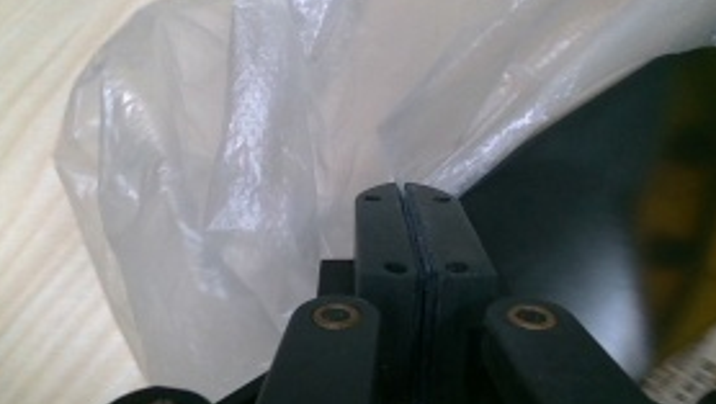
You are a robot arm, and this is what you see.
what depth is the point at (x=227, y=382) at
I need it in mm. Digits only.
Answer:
153
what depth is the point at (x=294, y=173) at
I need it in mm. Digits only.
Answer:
158
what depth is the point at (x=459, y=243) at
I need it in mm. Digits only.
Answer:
90
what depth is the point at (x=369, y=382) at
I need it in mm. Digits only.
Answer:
62
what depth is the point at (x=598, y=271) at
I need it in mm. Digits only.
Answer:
133
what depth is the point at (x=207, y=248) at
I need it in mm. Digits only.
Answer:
161
